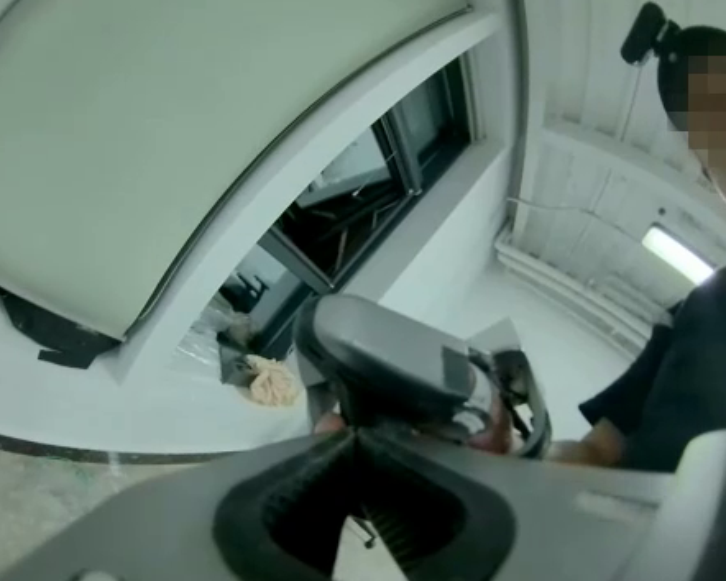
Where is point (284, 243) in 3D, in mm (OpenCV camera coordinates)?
(-310, -191, 953)

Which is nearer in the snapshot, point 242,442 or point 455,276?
point 242,442

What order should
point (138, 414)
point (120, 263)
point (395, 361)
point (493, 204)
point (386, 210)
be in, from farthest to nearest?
point (493, 204)
point (386, 210)
point (138, 414)
point (120, 263)
point (395, 361)

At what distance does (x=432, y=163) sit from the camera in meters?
1.410

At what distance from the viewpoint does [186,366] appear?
712 mm

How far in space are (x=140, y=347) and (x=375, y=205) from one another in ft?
4.052

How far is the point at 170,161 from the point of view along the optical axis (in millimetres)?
415

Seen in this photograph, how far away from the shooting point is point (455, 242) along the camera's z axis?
1.459 m

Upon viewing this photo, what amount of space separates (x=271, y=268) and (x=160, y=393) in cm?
154.0

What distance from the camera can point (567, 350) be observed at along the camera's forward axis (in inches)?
73.01

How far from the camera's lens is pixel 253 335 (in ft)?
4.217

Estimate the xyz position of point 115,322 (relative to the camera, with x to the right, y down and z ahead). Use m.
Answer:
(-0.628, 0.072, 0.454)

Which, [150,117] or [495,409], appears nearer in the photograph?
[495,409]

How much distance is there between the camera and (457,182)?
1.291 m

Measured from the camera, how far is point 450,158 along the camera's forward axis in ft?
4.533

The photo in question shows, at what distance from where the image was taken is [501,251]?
2094 mm

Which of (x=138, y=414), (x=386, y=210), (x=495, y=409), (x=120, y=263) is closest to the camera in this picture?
(x=495, y=409)

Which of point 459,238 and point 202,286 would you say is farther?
point 459,238

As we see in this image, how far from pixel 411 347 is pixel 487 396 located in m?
0.060

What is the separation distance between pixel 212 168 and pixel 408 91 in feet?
1.970

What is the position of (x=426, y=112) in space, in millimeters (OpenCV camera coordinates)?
(394, -1084, 1322)

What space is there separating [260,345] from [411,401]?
4.357 feet

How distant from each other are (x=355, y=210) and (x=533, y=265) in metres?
1.617
